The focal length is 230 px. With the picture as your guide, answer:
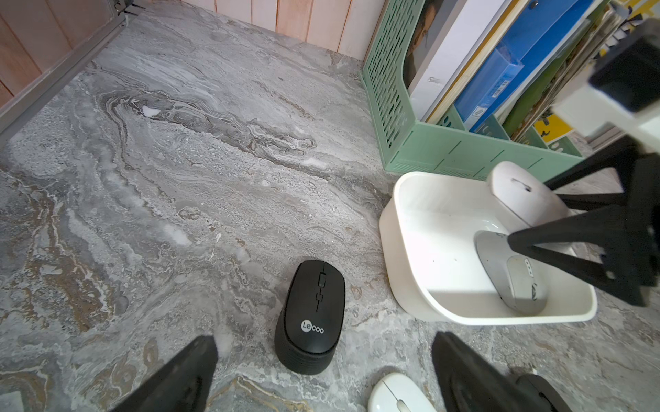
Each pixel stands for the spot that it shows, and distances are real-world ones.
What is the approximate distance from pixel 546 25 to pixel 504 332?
0.32m

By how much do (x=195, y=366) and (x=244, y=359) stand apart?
0.461 feet

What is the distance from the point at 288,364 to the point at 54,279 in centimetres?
20.8

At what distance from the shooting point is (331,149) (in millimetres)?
355

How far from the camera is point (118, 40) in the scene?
0.35m

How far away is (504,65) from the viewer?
269 mm

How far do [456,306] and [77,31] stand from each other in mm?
684

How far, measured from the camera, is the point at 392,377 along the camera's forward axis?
215 millimetres

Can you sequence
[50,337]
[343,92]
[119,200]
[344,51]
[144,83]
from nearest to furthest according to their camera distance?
[50,337] < [119,200] < [144,83] < [343,92] < [344,51]

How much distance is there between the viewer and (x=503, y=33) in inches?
10.29

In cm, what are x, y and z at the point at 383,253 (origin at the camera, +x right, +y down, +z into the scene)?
(7.1, 4.8, 27.6)

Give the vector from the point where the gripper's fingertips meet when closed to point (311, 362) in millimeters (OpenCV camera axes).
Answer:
(-11, 67, 95)

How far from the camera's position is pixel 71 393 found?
16.4 cm

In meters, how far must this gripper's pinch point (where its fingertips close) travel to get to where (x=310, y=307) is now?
0.12

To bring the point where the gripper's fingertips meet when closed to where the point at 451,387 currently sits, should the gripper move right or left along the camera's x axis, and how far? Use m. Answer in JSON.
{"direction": "right", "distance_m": 0.047}

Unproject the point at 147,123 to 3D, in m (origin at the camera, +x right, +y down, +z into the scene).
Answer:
(-0.224, -0.105, 0.293)

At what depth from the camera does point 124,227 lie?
22.7cm

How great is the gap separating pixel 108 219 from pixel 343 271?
0.24 metres

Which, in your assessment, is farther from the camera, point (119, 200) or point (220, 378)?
point (119, 200)

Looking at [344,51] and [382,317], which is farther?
[344,51]

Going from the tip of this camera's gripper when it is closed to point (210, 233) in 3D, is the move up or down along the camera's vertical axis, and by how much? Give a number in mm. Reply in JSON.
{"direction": "up", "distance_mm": 28}

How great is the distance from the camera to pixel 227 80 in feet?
1.21

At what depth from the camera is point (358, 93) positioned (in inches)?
17.69

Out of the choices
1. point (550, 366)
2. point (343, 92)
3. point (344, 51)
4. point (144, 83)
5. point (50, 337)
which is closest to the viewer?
point (50, 337)

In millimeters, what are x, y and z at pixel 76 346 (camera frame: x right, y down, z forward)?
(-190, 98, 177)

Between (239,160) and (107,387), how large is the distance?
0.757ft
